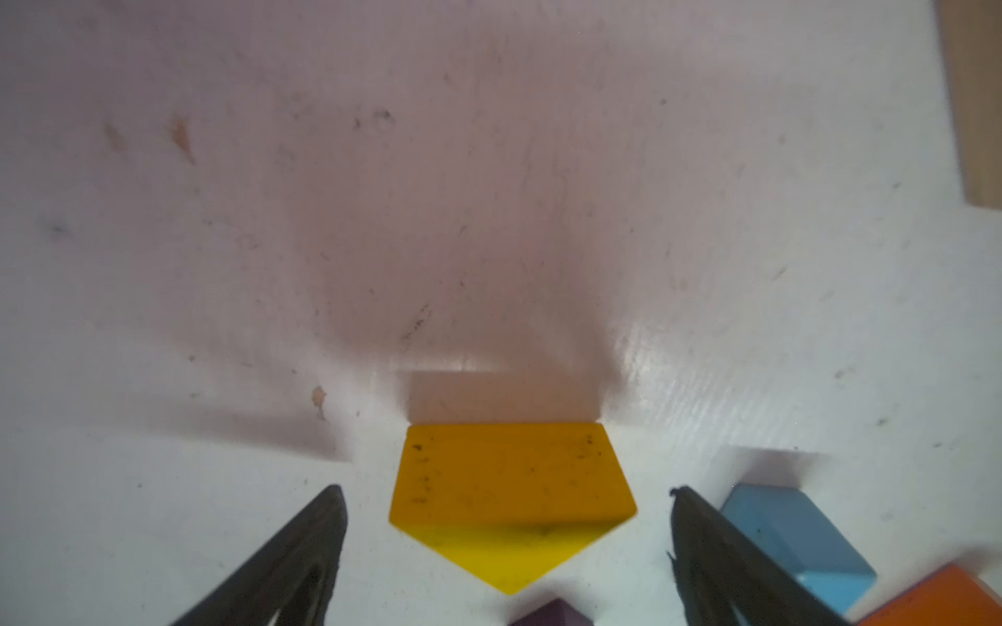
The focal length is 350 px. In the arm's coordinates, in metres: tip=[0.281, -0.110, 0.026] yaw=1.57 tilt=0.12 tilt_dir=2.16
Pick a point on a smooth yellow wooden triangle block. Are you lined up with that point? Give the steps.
Smooth yellow wooden triangle block: pixel (504, 477)
Where the gripper would land: (503, 505)
Offset right in the image ~ 0.000 m
Offset up in the image ~ 0.012 m
Image right, in the arm's axes = (cos(yaw), sin(yaw)) = (cos(1.57), sin(1.57)) = (0.001, 1.000)
Image up, in the arm's axes = (-sin(yaw), cos(yaw)) = (-1.000, 0.001)
Move = offset right * image right + offset up * image up = 0.000 * (0.001, 1.000) + 0.012 * (-1.000, 0.001) = (-0.012, 0.000) m
Goal = tip + move = (0.281, -0.110) + (-0.012, 0.000) = (0.269, -0.110) m
Length of the move = sqrt((-0.012)**2 + 0.000**2) = 0.012 m
Lined up (within 0.02 m)? 0.012 < 0.02, so yes
